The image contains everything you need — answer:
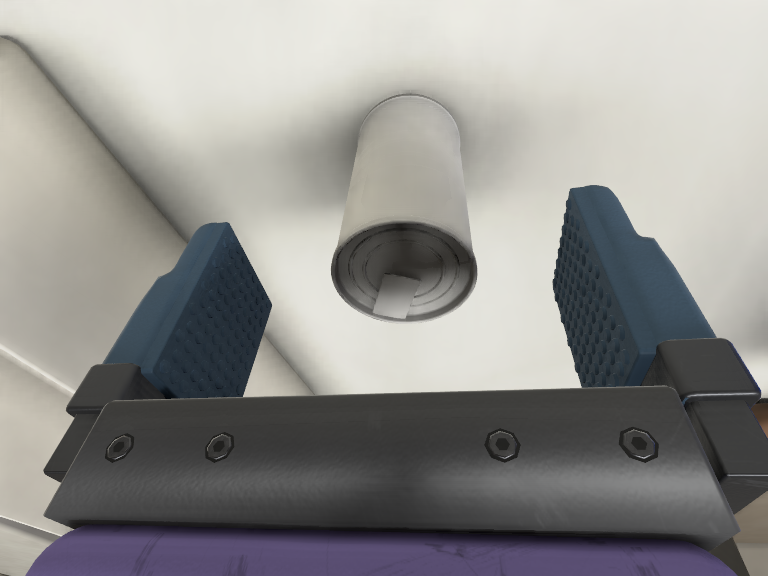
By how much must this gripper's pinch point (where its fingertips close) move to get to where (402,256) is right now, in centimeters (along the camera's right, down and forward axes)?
(0.2, -0.1, 2.2)

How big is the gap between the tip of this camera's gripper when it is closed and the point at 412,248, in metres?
0.020

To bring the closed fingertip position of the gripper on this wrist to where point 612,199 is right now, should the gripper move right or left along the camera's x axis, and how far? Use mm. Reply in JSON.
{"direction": "right", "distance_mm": 51}

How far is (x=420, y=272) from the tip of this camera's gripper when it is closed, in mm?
29

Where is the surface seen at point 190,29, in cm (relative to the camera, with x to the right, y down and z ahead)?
(-8.7, -11.6, 19.0)

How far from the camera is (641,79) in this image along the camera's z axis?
19.4 centimetres

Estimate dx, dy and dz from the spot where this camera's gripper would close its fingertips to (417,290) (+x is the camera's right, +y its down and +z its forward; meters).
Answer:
(0.009, 0.011, 0.034)

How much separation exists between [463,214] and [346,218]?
4.4 centimetres

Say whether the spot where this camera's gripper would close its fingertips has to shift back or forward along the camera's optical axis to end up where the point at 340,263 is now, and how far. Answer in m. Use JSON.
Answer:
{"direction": "forward", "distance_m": 0.026}

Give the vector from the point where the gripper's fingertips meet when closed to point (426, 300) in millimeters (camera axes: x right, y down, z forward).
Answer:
(13, 15, 38)

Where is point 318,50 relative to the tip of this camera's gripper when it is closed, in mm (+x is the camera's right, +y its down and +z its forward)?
(-34, -98, 62)

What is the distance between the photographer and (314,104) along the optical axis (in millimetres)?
211

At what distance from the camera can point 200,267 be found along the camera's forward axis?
111 mm

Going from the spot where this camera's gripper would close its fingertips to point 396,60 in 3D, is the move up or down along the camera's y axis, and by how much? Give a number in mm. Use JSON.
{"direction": "up", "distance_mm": 94}

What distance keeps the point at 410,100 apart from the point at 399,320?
0.347 feet

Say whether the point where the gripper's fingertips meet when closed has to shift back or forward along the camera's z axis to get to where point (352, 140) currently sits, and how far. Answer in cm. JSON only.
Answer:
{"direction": "forward", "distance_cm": 9.3}

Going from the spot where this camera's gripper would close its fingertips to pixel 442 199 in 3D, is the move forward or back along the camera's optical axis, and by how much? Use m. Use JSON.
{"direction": "forward", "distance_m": 0.020}

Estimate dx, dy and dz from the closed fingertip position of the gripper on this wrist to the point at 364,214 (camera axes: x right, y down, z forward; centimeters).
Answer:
(-1.1, -1.5, 1.6)

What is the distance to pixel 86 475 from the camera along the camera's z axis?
67mm

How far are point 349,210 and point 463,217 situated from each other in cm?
4.3
